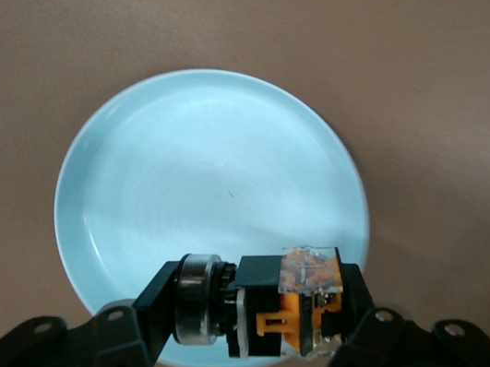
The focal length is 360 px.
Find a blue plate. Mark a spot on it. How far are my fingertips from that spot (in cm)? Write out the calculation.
Where the fingertips would meet: pixel (261, 290), depth: about 16.4 cm
Blue plate: pixel (199, 160), depth: about 22.1 cm
Forward = object depth - fingertip depth = 22.1 - 16.4 = 5.7 cm
Right of the fingertips: about -4.1 cm
Down from the fingertips: about -5.9 cm
Distance = sqrt(forward^2 + right^2 + down^2) = sqrt(5.7^2 + (-4.1)^2 + (-5.9)^2) = 9.2 cm
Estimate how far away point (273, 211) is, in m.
0.22
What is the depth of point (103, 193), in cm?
22.4
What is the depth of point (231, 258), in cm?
22.9
